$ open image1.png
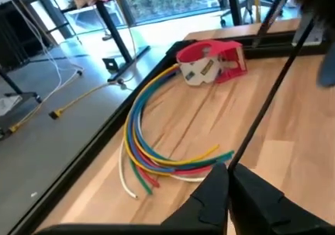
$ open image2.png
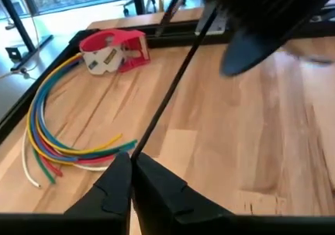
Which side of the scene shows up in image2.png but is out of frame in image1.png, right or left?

right

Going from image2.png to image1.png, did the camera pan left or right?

left

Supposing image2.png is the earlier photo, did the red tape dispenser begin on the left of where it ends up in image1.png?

yes

